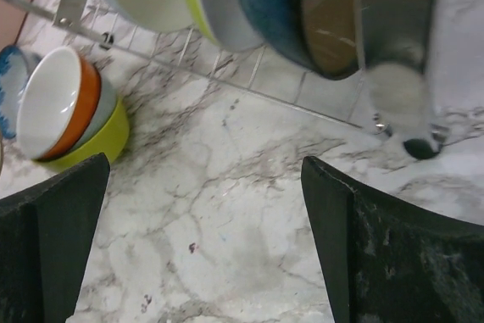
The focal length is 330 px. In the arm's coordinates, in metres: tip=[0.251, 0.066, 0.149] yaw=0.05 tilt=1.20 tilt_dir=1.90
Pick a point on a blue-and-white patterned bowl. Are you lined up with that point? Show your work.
Blue-and-white patterned bowl: at (15, 64)
Spot straight below the gripper: (312, 180)
Error right in the picture ≈ -0.363 m
Error up in the picture ≈ 0.167 m
Picture right, in the arm's axes = (cos(yaw), sin(yaw)) = (cos(0.05), sin(0.05)) = (0.999, 0.050)
Picture up, in the arm's axes = (-sin(yaw), cos(yaw)) = (-0.050, 0.999)
Move = error right × picture right + error up × picture up = -0.363 × (0.999, 0.050) + 0.167 × (-0.050, 0.999) = (-0.371, 0.149) m
Target = tip + move = (0.251, 0.066) + (-0.371, 0.149) = (-0.120, 0.215) m
Length of the move = √((-0.371)² + 0.149²) = 0.400 m
Lined up (within 0.02 m)? 0.400 ≥ 0.02, so no
